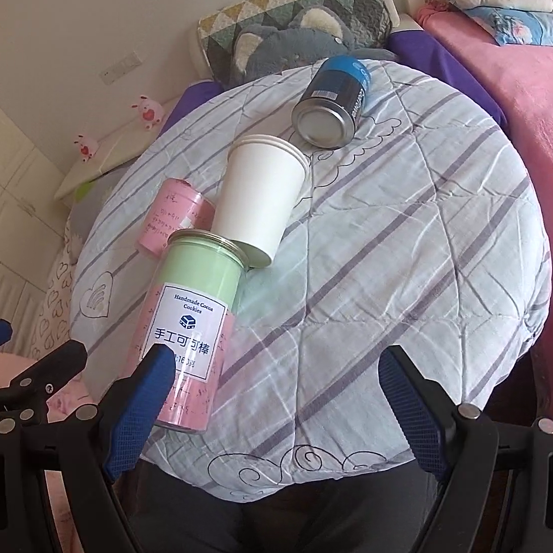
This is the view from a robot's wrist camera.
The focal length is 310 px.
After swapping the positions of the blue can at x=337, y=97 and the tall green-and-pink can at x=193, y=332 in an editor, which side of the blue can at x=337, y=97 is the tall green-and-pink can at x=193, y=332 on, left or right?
right

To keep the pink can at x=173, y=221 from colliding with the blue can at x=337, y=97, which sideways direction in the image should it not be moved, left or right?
right

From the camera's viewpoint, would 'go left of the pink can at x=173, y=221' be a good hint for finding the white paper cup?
no

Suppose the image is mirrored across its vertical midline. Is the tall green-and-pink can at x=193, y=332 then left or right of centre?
right

